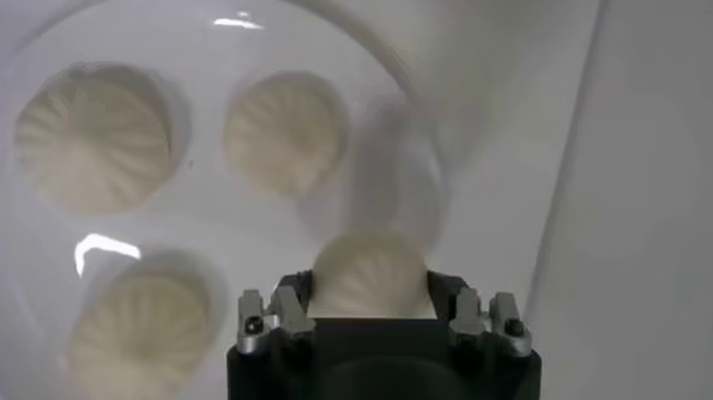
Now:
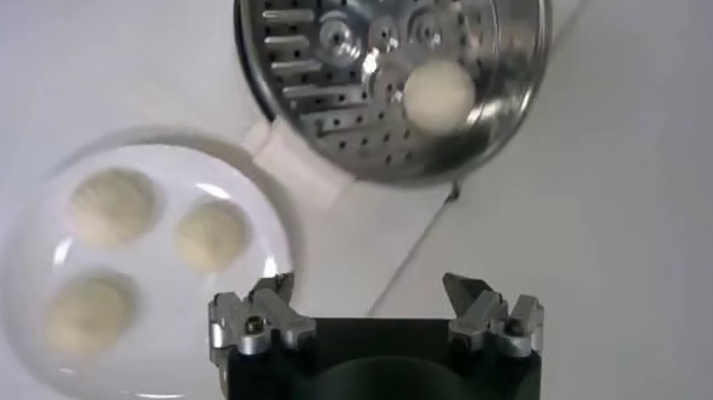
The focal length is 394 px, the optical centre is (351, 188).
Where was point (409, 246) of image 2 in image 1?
[580, 65]
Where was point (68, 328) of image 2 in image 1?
[115, 362]
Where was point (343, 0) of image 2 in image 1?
out of view
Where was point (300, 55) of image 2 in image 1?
out of view
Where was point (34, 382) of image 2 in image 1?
out of view
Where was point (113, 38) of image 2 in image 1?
out of view
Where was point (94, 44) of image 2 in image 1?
out of view
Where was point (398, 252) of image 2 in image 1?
[568, 79]
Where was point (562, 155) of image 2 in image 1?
out of view
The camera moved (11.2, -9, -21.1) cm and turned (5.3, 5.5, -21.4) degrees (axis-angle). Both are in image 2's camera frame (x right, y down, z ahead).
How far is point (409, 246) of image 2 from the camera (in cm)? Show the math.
Match in image 1: (580, 65)
Lens distortion: small
With the camera's turn undone = (580, 65) rotated by (-5.3, -5.5, 21.4) degrees = (550, 187)
Disparity in x = 550 - 409 = 141 px
Pixels from centre = 550 - 351 = 199 px
Depth = (focal length * move right - pixels from centre * move ahead) / disparity = (394 * 11.2 - 199 * (-21.1)) / 141 = (4412.8 - (-4198.9)) / 141 = 8611.7 / 141 = 61.1 cm
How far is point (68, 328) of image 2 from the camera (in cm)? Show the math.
Match in image 1: (115, 362)
Lens distortion: small
With the camera's turn undone = (115, 362) rotated by (-5.3, -5.5, 21.4) degrees = (-11, 303)
Disparity in x = -11 - 68 = -79 px
Pixels from centre = -11 - 351 = -362 px
Depth = (focal length * move right - pixels from centre * move ahead) / disparity = (394 * 11.2 - (-362) * (-21.1)) / (-79) = (4412.8 - 7638.2) / (-79) = -3225.4 / (-79) = 40.8 cm
